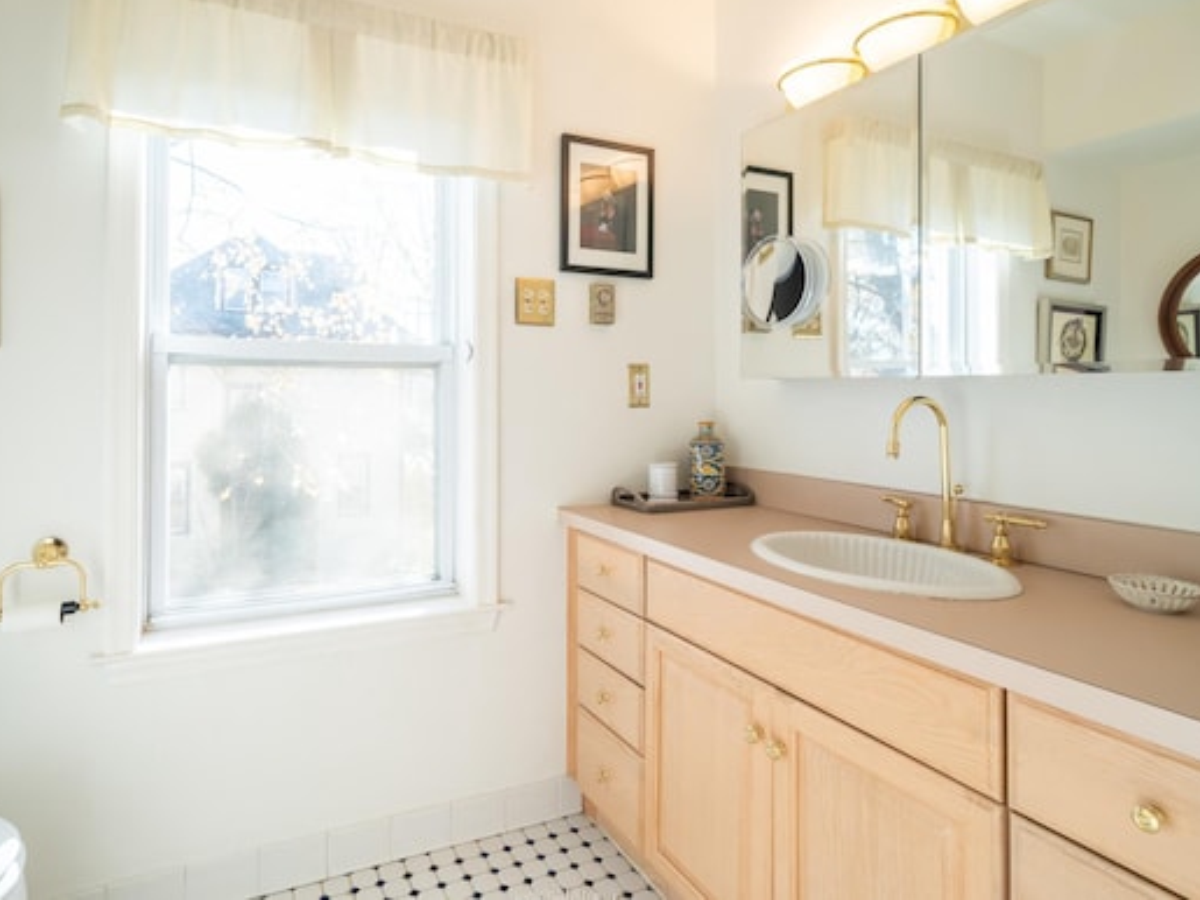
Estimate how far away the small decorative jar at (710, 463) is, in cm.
201.4
